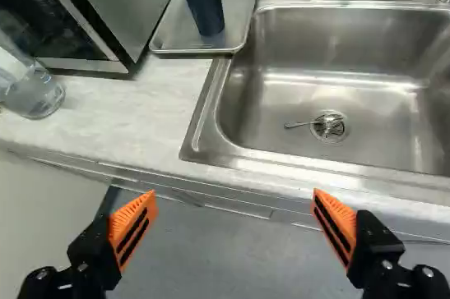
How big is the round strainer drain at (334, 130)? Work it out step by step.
Actual size ~ 9.6 cm
Endpoints: (318, 116), (344, 138)
Apparent size = sqrt((344 - 318)**2 + (138 - 116)**2) = 34 px
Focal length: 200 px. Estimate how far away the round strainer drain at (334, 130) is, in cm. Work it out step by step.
Depth = focal length * actual size / apparent size = 200 * 9.6 / 34 = 56.5 cm
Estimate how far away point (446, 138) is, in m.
0.462
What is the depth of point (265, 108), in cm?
62.6
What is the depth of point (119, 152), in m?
0.403
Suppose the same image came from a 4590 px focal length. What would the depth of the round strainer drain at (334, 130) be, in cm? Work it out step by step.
Depth = focal length * actual size / apparent size = 4590 * 9.6 / 34 = 1296.0 cm
